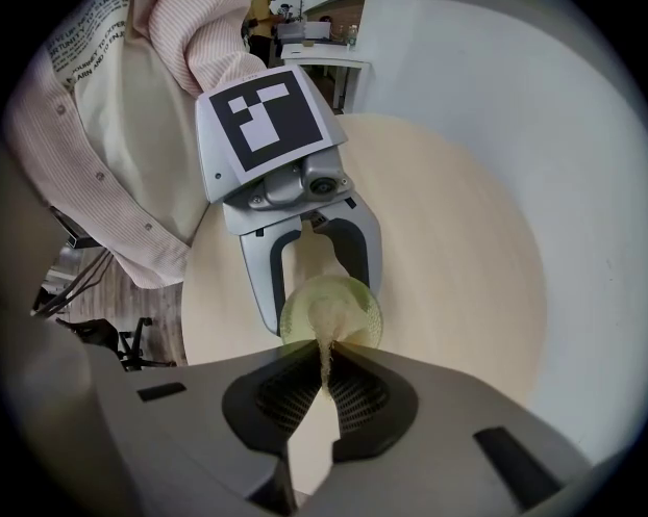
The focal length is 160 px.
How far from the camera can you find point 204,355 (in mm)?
181

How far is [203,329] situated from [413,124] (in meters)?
0.68

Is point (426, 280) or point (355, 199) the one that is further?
point (426, 280)

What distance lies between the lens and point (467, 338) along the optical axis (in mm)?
196

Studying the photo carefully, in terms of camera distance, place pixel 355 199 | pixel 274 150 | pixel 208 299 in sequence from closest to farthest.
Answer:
pixel 274 150
pixel 355 199
pixel 208 299

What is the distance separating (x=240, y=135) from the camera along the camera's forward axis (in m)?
0.07

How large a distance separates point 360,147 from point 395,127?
15.7 cm

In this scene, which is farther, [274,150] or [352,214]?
[352,214]

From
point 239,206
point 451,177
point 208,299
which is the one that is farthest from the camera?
point 451,177

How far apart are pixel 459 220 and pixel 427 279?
6.29 inches

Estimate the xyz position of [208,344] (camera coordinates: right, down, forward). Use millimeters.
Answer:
(-172, 127, 186)

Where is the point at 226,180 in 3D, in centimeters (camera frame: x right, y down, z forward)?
(-5.3, -4.3, 7.3)

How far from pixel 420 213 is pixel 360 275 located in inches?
7.89

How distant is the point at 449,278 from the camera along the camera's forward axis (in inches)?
8.72

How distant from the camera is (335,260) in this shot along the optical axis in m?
0.22

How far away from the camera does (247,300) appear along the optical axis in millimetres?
206

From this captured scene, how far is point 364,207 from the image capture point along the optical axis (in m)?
0.13

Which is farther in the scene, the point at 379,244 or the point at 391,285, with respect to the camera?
the point at 391,285

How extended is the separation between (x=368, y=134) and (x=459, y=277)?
363mm

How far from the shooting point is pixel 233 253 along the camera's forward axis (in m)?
0.22

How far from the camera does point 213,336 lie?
0.623 ft

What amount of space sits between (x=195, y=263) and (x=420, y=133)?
1.975ft

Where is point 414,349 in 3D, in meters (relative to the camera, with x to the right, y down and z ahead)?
(0.133, 0.134, 0.193)
